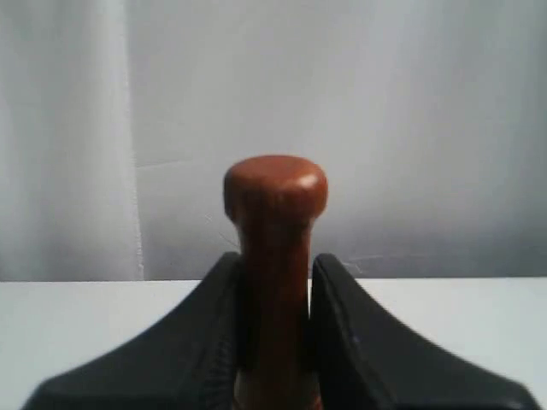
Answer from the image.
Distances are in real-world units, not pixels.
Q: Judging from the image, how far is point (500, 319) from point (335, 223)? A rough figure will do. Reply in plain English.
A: The distance separating point (500, 319) and point (335, 223) is roughly 11 inches.
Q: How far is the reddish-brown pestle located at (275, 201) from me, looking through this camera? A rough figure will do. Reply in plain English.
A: The reddish-brown pestle located at (275, 201) sits 4 inches from the camera.
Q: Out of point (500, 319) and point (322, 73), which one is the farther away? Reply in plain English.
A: Of point (500, 319) and point (322, 73), the one sitting further away is point (322, 73).
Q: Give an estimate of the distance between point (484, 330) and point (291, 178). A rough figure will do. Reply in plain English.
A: Point (484, 330) and point (291, 178) are 20 inches apart.
